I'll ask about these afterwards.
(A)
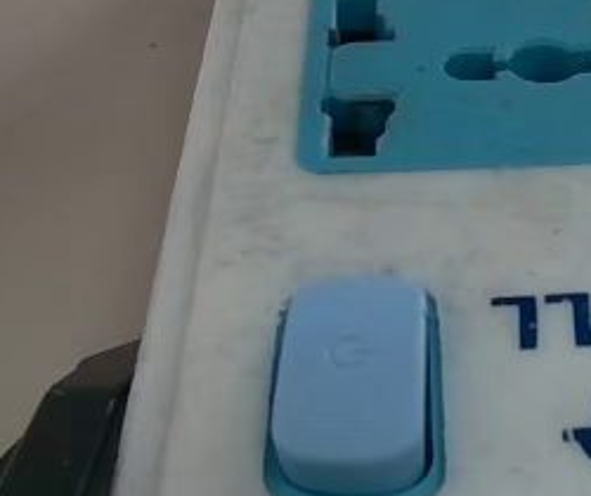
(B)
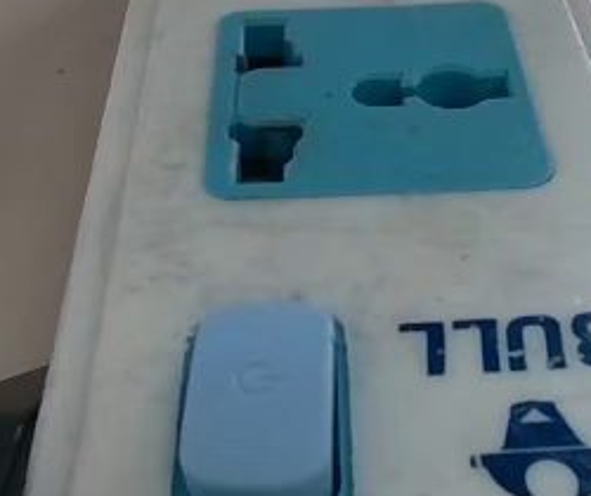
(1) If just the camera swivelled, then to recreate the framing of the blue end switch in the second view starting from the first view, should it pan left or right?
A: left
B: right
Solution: B
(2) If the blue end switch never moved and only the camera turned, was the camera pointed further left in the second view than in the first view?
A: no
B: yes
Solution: A
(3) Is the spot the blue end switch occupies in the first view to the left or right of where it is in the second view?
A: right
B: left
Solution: A
